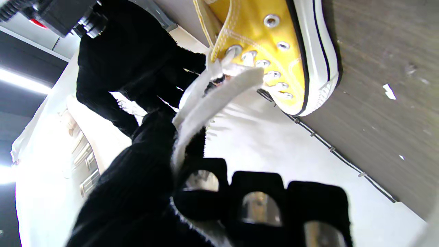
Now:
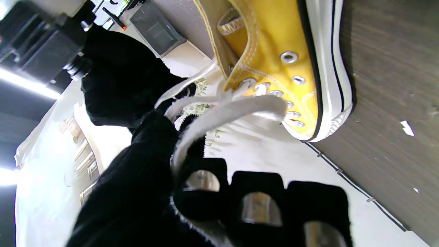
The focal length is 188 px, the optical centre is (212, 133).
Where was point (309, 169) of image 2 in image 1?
[303, 149]
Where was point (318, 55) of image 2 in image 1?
[300, 19]
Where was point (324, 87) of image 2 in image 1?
[309, 54]
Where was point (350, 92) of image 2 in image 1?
[335, 59]
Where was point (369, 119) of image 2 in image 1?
[355, 88]
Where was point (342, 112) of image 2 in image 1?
[329, 81]
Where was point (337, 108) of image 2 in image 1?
[324, 76]
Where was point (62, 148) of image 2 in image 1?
[59, 141]
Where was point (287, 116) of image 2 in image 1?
[276, 88]
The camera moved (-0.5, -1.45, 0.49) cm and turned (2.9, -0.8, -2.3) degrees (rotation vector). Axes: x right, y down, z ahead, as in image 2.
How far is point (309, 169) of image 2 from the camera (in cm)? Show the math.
Same point in image 1: (303, 149)
Lens distortion: small
Corrected for the turn = (303, 149) rotated by (-2.9, 0.8, 2.3) degrees = (306, 163)
Shift in y = 163 - 169 = -6 px, too small to triangulate
Depth ~ 42.1 cm
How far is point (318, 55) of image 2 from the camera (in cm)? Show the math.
Same point in image 1: (300, 19)
Lens distortion: small
Corrected for the turn = (300, 19) rotated by (-2.9, 0.8, 2.3) degrees = (305, 34)
Shift in y = 34 - 55 = -21 px
Pixels from centre = 34 - 133 = -99 px
Depth = (focal length * move down - pixels from centre * move ahead) / shift = (188 * (-1.45) - (-99) * 0.49) / (-21) = (-272.6 - (-48.51)) / (-21) = -224.09 / (-21) = 10.7 cm
